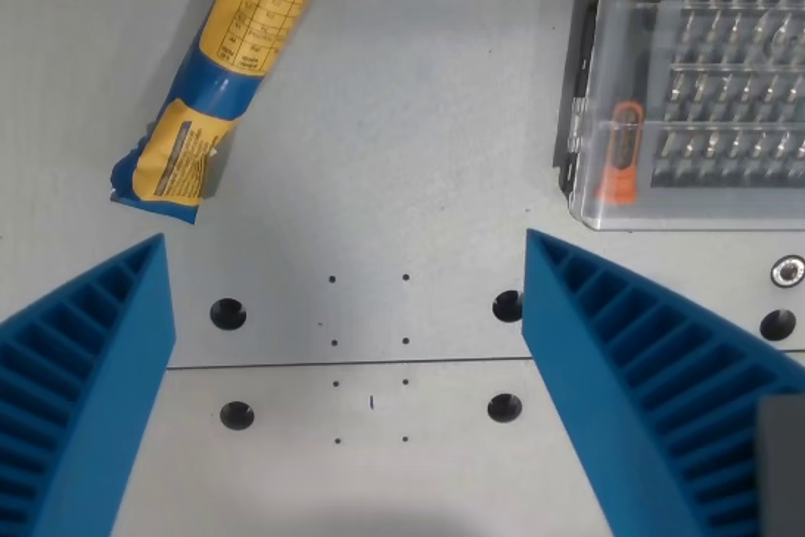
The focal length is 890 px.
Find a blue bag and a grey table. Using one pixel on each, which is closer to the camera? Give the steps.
Blue bag: at (235, 52), depth ≈ 35.3 cm
Grey table: at (410, 120), depth ≈ 40.5 cm
Depths: 35.3 < 40.5
Closer to the camera: blue bag
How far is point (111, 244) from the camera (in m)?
0.43
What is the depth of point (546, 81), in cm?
39.8
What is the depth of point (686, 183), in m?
0.40
